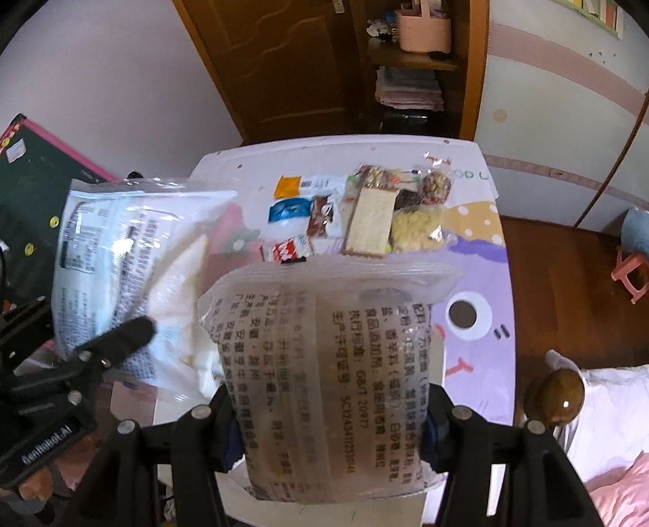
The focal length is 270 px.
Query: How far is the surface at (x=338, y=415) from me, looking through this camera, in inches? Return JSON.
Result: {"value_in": 2.8}
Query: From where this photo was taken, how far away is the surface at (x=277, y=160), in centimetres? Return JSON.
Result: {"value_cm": 54.0}
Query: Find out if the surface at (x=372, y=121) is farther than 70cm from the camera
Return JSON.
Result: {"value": true}
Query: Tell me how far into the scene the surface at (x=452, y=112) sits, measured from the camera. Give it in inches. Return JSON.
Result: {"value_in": 31.9}
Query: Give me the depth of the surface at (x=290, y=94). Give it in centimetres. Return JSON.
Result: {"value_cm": 136.6}
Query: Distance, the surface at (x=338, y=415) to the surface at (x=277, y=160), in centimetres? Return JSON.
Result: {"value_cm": 54.7}
